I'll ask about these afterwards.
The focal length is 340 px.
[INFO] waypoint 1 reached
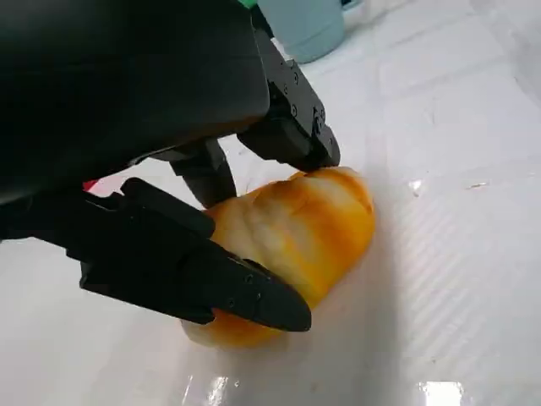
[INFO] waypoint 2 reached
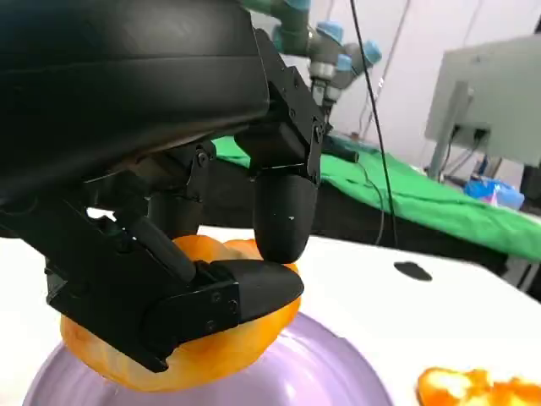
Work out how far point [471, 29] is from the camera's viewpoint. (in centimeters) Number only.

160.9

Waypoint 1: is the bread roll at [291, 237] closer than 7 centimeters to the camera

No.

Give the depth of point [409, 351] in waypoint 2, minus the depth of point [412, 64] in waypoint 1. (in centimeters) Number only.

6.5

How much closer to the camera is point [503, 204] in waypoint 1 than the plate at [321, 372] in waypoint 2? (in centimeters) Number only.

10.9

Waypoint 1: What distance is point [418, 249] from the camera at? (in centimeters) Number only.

13.8

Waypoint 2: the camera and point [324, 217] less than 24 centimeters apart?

No.

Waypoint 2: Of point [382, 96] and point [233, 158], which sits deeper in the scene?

point [382, 96]

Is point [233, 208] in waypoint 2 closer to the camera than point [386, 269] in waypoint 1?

No.

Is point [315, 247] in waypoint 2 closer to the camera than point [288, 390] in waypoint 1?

No.

